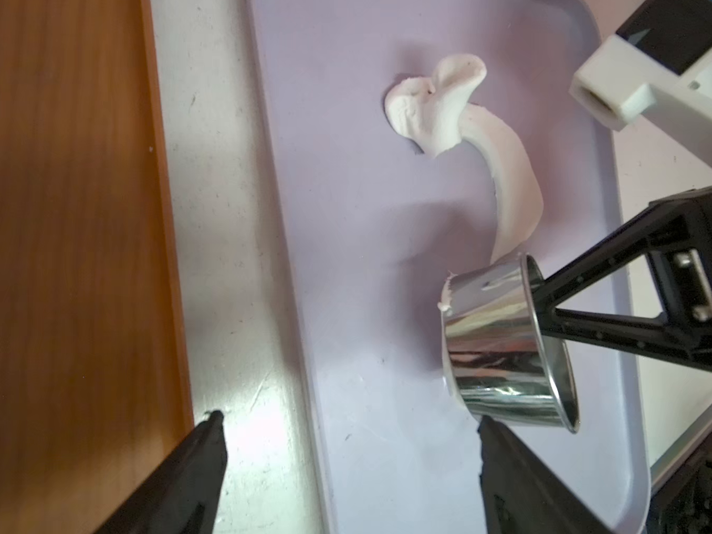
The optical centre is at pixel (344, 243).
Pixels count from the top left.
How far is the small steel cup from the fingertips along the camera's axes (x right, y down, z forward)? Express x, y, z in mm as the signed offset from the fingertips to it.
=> (65, 0, 47)
